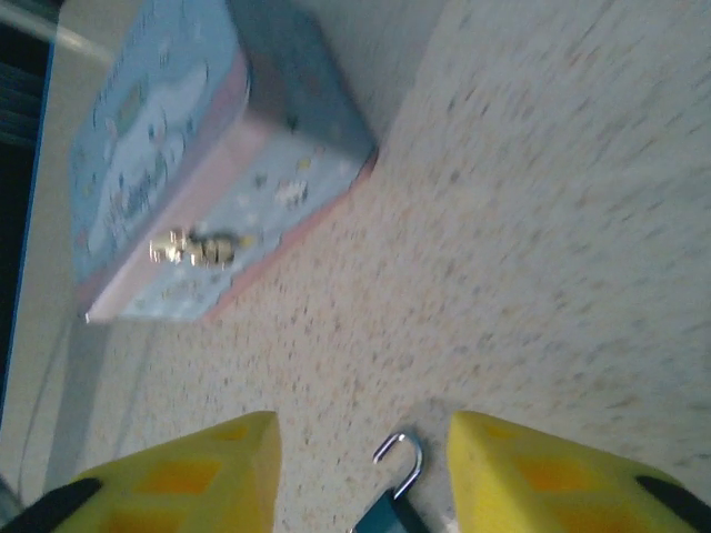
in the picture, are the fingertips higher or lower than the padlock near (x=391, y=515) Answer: The fingertips are higher in the picture.
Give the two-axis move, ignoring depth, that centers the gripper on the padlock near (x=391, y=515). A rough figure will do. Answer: It needs 12 mm to the right and 86 mm down.
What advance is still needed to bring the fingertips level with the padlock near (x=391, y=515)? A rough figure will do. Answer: Approximately 40 mm.
